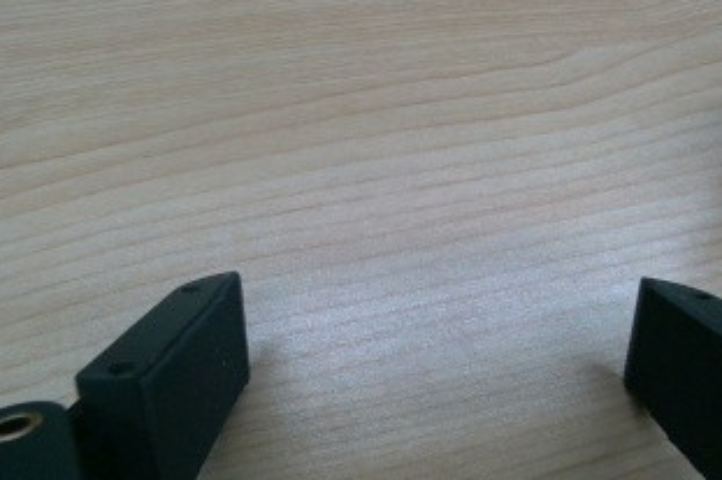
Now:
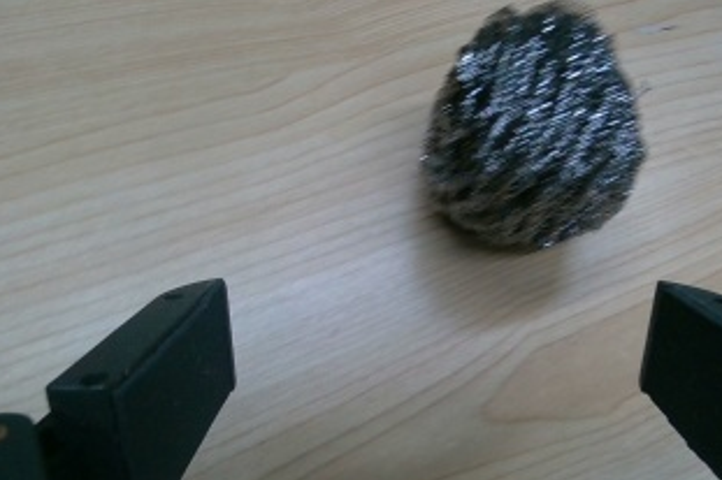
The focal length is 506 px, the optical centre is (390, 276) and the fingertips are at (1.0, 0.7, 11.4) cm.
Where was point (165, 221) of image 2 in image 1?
[453, 195]
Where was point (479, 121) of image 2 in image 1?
out of view
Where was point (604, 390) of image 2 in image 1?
out of view
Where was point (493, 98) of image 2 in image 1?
out of view
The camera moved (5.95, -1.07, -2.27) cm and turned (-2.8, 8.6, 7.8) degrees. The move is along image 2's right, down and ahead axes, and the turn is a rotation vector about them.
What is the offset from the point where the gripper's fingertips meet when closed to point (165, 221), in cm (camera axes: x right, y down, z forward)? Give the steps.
Match in image 1: (453, 195)
Lens distortion: small
Without the rotation = (453, 195) rotated by (2.8, -8.6, -7.8) degrees = (364, 167)
Disparity in x = 364 - 165 = 199 px
Pixels from centre = 364 - 390 = -26 px
Depth = (focal length * move right - pixels from centre * move ahead) / disparity = (506 * 5.95 - (-26) * (-2.27)) / 199 = (3010.7 - 59.02) / 199 = 2951.68 / 199 = 14.8 cm
Right of the camera = (x - centre x) * depth / focal length = (165 - 390) * 14.8 / 506 = -6.6 cm
Down from the camera = (y - centre y) * depth / focal length = (221 - 276) * 14.8 / 506 = -1.6 cm
Offset = (right, down, depth) - fingertips = (-6.6, -1.6, 14.8) - (1.0, 0.7, 11.4) = (-7.6, -2.3, 3.4) cm
If I closed now, would that point be between the fingertips? no
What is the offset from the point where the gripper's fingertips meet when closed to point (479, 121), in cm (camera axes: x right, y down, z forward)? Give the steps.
Match in image 1: out of view, so can't triangulate
Estimated depth ≈ 11.9 cm
Right of the camera = (x - centre x) * depth / focal length = (479 - 390) * 11.9 / 506 = 2.1 cm
Down from the camera = (y - centre y) * depth / focal length = (121 - 276) * 11.9 / 506 = -3.6 cm
Offset = (right, down, depth) - fingertips = (2.1, -3.6, 11.9) - (1.0, 0.7, 11.4) = (1.1, -4.3, 0.5) cm
If I closed now, would that point be between the fingertips? no
